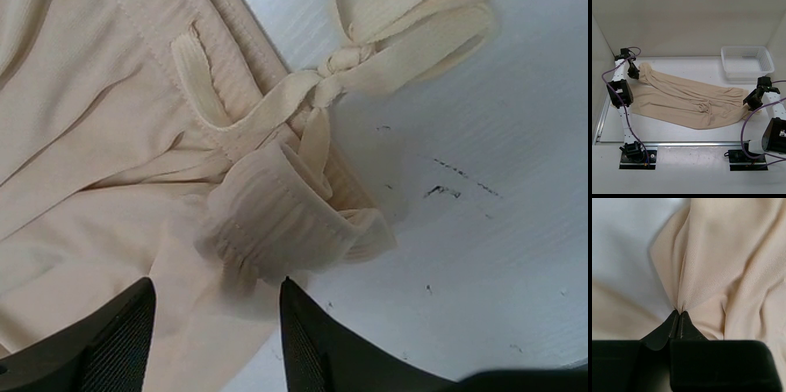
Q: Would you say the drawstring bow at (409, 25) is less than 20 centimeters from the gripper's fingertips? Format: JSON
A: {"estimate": true}
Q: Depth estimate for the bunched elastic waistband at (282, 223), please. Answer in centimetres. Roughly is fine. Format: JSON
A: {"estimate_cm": 15}
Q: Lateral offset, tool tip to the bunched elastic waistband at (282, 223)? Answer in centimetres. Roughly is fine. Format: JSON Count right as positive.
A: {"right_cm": 2}
